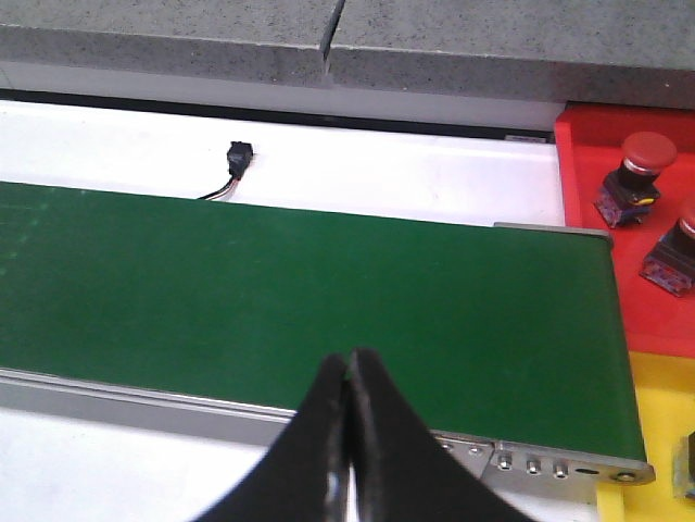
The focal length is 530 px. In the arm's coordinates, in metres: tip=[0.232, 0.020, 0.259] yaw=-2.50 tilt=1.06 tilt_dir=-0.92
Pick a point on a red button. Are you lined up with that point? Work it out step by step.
Red button: at (649, 151)
Where the gripper would land if lowered vertically: below the picture
Gap right in the picture ≈ 0.215 m
Gap up in the picture ≈ 0.258 m
Picture right, in the arm's axes = (cos(yaw), sin(yaw)) = (cos(-2.50), sin(-2.50)) = (-0.801, -0.598)
Picture up, in the arm's axes = (-sin(yaw), cos(yaw)) = (0.598, -0.801)
Move = gap right * picture right + gap up * picture up = 0.215 * (-0.801, -0.598) + 0.258 * (0.598, -0.801) = (-0.018, -0.335) m
Target = tip + move = (0.232, 0.020) + (-0.018, -0.335) = (0.214, -0.315) m
Distance to move = sqrt((-0.018)^2 + (-0.335)^2) = 0.335 m
Lined up (within 0.02 m)? 0.335 >= 0.02, so no
